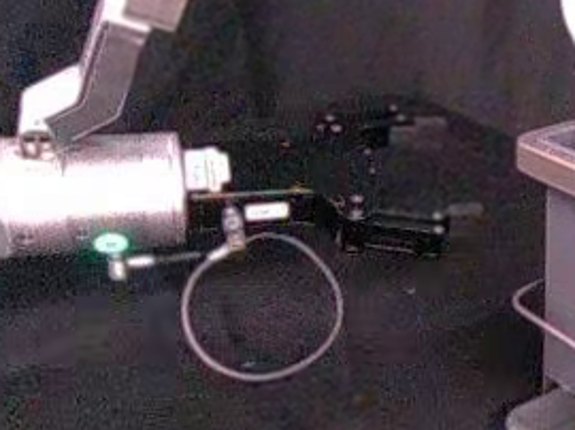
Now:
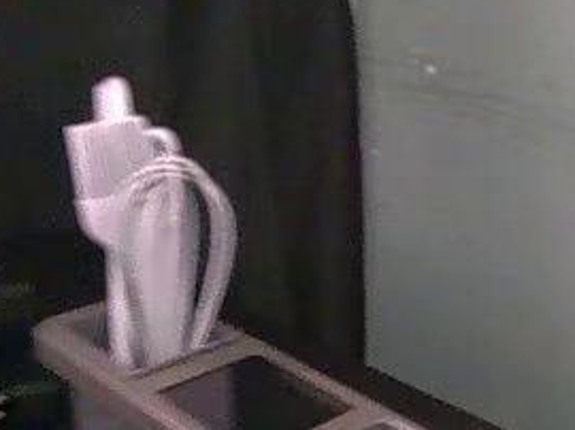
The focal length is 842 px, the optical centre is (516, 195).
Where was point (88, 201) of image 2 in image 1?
out of view
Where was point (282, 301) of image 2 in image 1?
out of view
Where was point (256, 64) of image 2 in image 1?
out of view
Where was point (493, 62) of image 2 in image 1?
out of view
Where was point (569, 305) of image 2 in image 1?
out of view
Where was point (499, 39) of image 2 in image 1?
out of view
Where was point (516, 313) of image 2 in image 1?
out of view
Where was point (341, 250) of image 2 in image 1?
out of view
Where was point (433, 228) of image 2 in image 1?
out of view
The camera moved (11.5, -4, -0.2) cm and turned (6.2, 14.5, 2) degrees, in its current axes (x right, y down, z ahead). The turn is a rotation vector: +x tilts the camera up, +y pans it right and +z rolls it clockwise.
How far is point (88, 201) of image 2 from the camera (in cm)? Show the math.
Match in image 1: out of view, so can't triangulate
Estimated depth ~ 33.6 cm
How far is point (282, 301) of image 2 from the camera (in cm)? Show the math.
Match in image 1: out of view, so can't triangulate
Estimated depth ~ 106.5 cm
